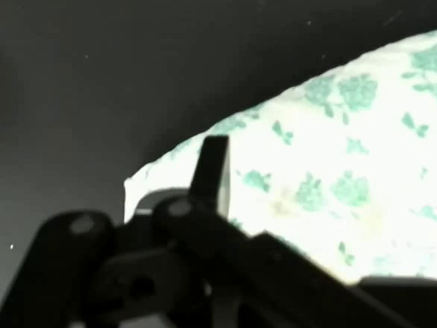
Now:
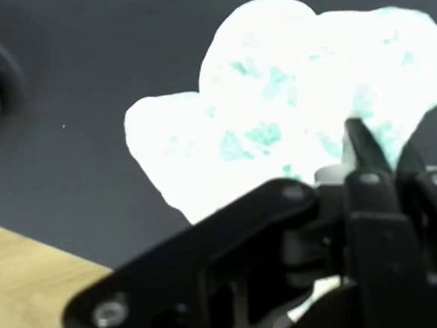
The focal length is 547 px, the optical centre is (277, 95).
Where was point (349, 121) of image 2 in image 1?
moved
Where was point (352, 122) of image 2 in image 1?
moved
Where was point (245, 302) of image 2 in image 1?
on the gripper
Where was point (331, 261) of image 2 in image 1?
on the gripper
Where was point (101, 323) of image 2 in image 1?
on the gripper
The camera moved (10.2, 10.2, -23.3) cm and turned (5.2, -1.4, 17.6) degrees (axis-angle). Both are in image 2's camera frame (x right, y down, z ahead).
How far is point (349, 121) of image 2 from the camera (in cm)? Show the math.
Same point in image 1: it moved, so can't triangulate
Depth by eye ~ 16.8 cm
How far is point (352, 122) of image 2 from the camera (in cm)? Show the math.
Same point in image 1: it moved, so can't triangulate
Depth by eye ~ 16.5 cm
